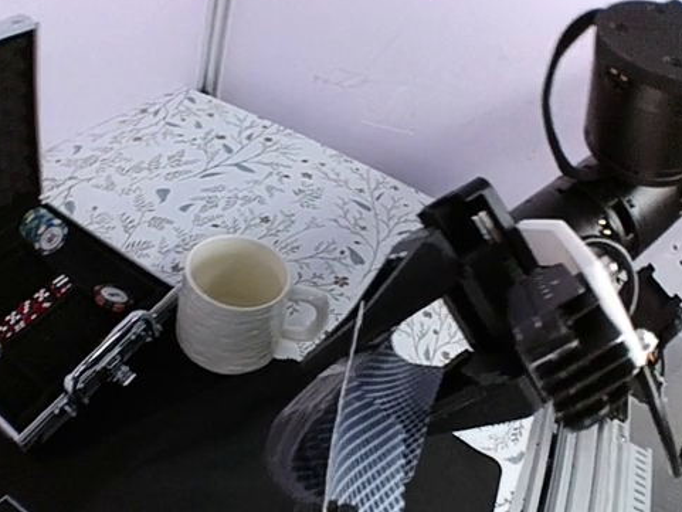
Are the camera and the spot at pixel (165, 146) separated by more than 0.4 m? True or false?
True.
Are the camera and the spot at pixel (462, 183) separated by more than 1.3 m? True or false?
False.
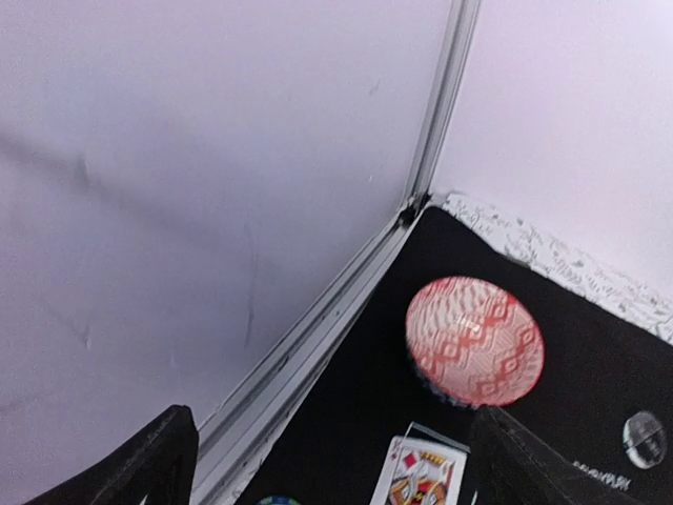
Are the camera and the spot at pixel (584, 253) separated by more than 0.2 m? True or false?
True.
Are the camera and the spot at pixel (379, 259) separated by more than 0.6 m? True or false?
False.
